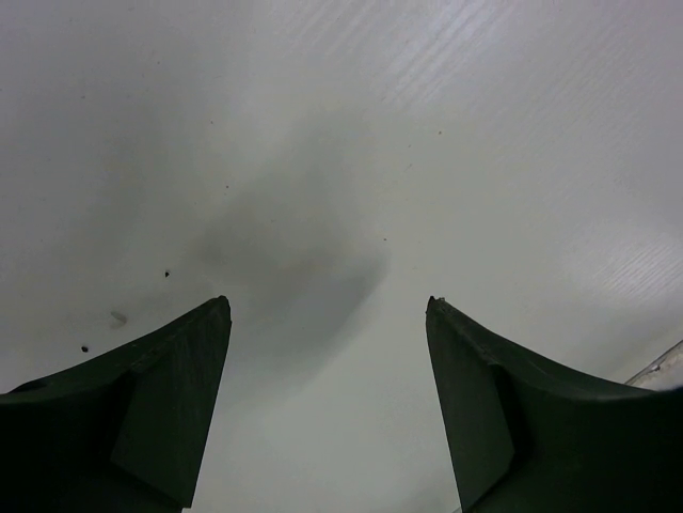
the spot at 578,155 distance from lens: 7 inches
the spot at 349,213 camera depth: 6 inches
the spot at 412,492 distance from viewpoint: 12 inches
